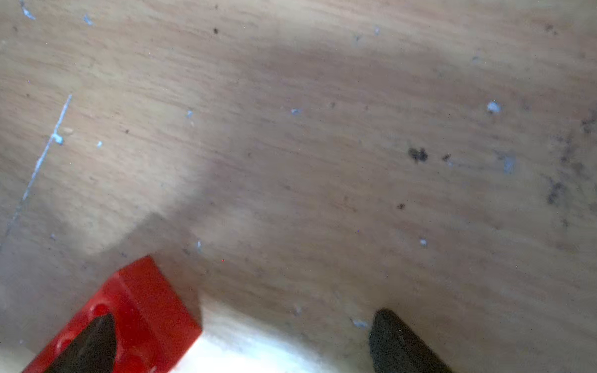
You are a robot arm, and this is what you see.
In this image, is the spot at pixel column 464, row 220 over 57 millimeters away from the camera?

yes

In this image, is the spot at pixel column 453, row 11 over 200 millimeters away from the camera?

no

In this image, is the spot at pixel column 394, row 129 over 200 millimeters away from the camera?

no

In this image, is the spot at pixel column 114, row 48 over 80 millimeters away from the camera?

yes

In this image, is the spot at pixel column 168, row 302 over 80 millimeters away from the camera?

yes

